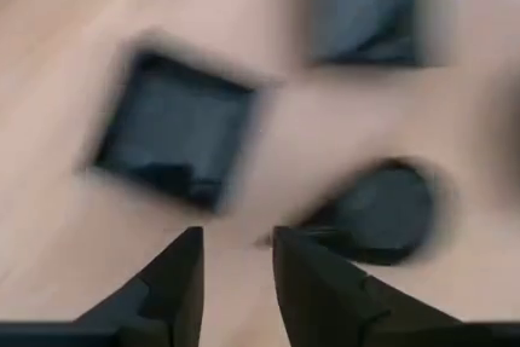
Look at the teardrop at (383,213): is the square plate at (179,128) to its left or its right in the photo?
left
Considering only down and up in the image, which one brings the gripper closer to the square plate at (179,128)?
up
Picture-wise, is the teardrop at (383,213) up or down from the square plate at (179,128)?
down
